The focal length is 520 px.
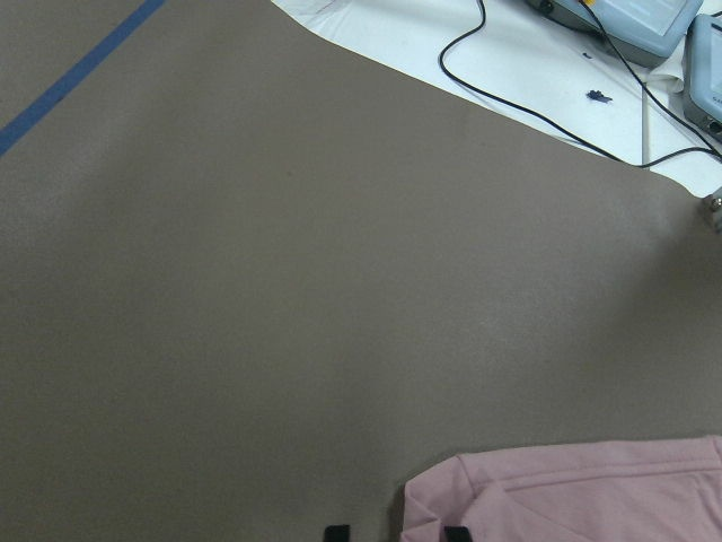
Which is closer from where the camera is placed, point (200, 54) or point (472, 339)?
point (472, 339)

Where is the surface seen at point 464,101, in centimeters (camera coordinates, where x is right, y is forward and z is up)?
(6.6, 33.6, 11.1)

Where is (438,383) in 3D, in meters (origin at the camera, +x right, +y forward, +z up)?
(0.033, 0.228, -0.047)

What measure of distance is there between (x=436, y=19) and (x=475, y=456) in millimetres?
502

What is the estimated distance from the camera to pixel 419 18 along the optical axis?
564mm

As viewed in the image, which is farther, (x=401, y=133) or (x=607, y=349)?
(x=401, y=133)

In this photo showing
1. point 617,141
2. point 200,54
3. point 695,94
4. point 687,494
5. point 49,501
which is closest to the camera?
point 49,501

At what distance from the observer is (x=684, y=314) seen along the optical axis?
0.286m

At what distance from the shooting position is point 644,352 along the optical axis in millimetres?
266

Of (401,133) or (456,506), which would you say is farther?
(401,133)

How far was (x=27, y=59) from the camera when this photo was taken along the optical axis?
0.265 m

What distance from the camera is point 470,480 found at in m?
0.208

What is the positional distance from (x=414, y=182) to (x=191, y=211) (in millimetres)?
119

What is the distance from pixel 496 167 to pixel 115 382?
0.231m

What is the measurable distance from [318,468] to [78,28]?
0.263 meters

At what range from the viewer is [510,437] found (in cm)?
22.3

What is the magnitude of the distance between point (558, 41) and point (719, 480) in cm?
52.6

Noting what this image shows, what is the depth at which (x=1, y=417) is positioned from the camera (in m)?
0.179

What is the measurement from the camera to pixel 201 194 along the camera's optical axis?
0.248 m

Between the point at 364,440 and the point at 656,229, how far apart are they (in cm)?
22.8

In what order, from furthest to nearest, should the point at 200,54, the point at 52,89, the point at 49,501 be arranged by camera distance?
the point at 200,54
the point at 52,89
the point at 49,501

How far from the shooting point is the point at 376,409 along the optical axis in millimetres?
215

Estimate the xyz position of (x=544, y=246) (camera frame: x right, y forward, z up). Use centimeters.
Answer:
(10.0, 28.7, 1.5)
